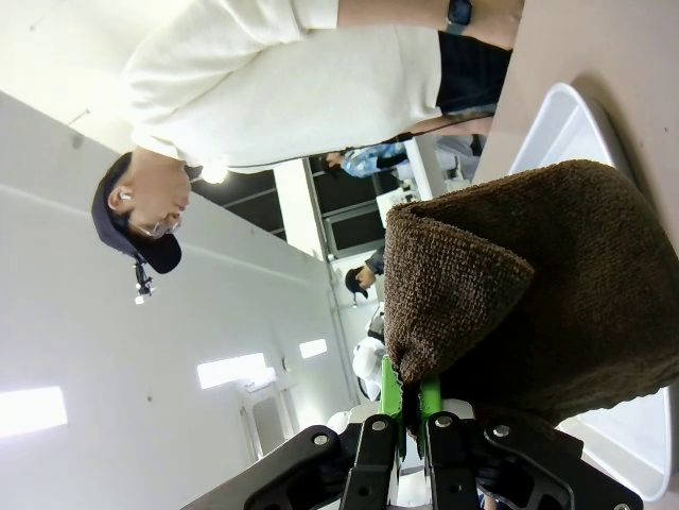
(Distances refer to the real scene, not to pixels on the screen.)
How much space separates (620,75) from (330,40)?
0.425 metres

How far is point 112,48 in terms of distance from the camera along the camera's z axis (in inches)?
97.03

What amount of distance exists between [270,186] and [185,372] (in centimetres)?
366.3

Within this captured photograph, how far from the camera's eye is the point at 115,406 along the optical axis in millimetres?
1718

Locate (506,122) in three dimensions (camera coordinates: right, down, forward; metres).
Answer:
(0.230, -0.191, 0.457)

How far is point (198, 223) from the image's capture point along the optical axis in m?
3.017

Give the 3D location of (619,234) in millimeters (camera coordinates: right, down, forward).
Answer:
(97, -11, 107)

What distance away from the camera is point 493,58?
57.0 cm

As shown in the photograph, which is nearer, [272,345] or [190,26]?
[190,26]

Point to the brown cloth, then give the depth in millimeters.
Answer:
[530,308], 119 millimeters

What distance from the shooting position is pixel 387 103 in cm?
60.0

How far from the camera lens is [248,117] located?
22.56 inches

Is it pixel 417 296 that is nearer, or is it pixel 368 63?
pixel 417 296

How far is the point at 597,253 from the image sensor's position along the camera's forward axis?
11.1cm

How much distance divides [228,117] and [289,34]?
0.177 metres

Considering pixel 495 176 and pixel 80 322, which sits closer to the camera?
pixel 495 176

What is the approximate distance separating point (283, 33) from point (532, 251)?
0.455m

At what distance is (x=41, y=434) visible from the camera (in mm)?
1227
